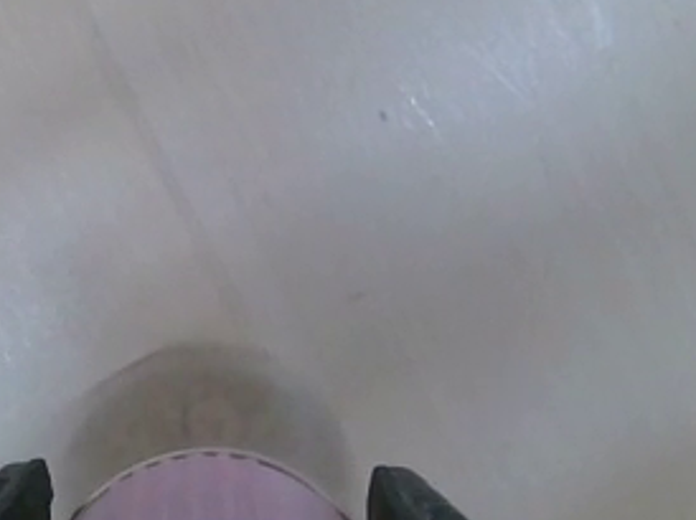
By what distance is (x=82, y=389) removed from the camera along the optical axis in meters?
0.203

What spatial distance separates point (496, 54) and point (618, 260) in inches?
1.99

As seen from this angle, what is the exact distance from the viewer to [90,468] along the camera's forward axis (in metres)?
0.204

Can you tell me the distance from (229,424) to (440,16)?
0.310 feet

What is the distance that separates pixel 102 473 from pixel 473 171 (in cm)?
10.1

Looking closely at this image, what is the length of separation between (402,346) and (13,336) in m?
0.082

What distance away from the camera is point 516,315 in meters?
0.216

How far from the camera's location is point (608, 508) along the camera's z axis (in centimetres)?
22.2

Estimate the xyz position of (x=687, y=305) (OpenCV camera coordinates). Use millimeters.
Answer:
(73, 10, 222)

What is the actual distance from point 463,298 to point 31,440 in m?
0.096

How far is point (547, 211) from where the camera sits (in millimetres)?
216

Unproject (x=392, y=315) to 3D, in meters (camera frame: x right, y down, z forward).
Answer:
(0.009, 0.012, 0.212)

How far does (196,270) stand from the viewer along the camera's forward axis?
0.205 m

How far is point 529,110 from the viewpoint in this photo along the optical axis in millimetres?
215

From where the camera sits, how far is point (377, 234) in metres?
0.211

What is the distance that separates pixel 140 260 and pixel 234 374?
31 mm

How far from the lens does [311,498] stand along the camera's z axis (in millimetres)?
126

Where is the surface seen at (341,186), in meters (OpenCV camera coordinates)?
(-0.002, -0.015, 0.209)
